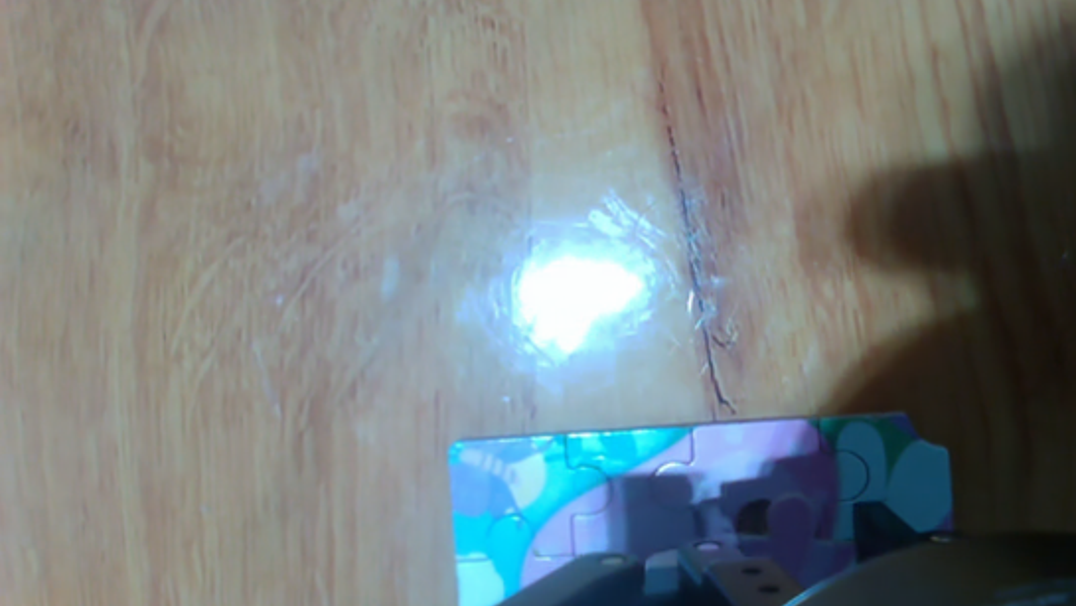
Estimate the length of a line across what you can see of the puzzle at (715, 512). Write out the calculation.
Physical size ~ 12.0 cm
Edges: (455, 531), (950, 496)
Size in the image = sqrt((950 - 455)**2 + (531 - 496)**2) = 496 px
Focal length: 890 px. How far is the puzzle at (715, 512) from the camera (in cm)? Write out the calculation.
Depth = focal length * physical size / size in the image = 890 * 12.0 / 496 = 21.5 cm
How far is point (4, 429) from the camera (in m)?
0.234
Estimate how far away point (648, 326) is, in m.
0.219
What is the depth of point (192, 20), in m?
0.225
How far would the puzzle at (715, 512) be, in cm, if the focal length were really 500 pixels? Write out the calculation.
Depth = focal length * physical size / size in the image = 500 * 12.0 / 496 = 12.1 cm
